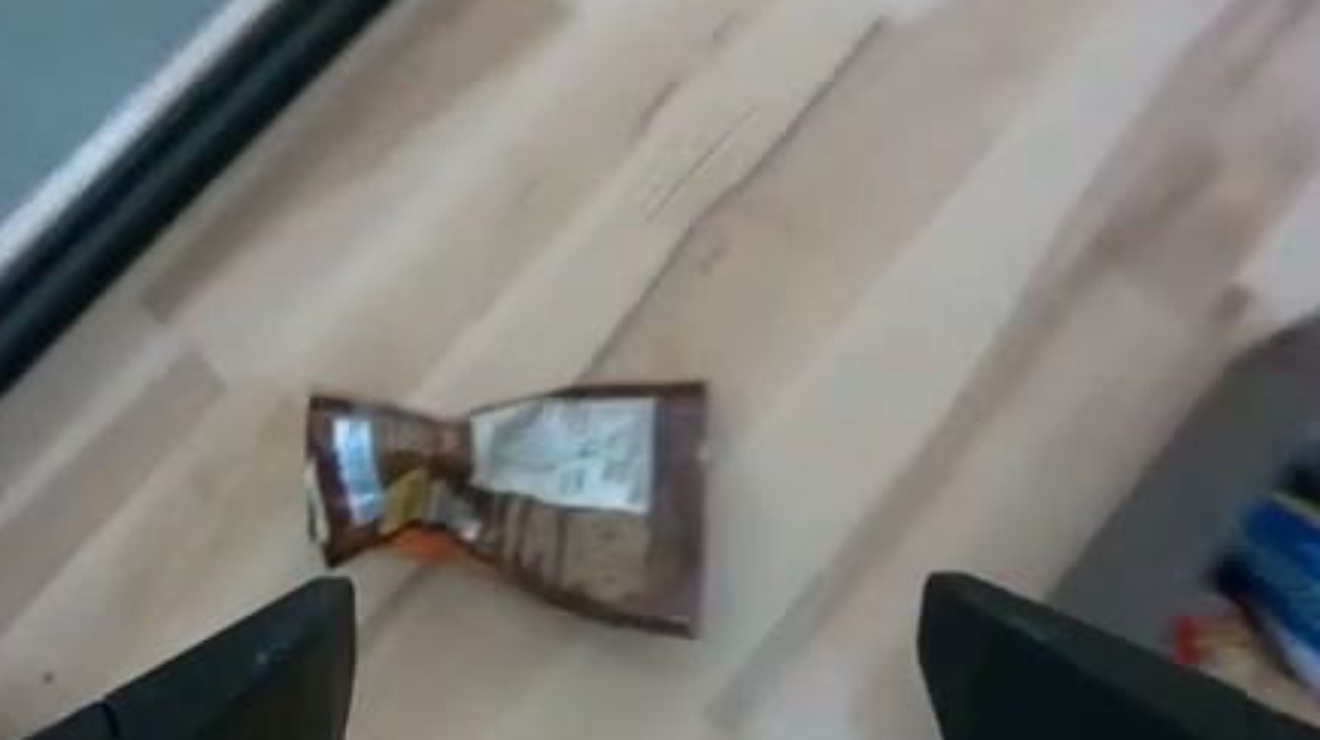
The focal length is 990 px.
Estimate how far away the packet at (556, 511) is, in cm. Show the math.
True size ≈ 11.2 cm
Edge pixels: (311, 511), (702, 511)
Size in pixels = 702 - 311 = 391 px
Distance = focal length × true size / size in pixels = 990 × 11.2 / 391 = 28.4 cm
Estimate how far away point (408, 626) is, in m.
0.299
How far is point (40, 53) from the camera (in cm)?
124.9
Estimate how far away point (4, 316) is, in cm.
30.3
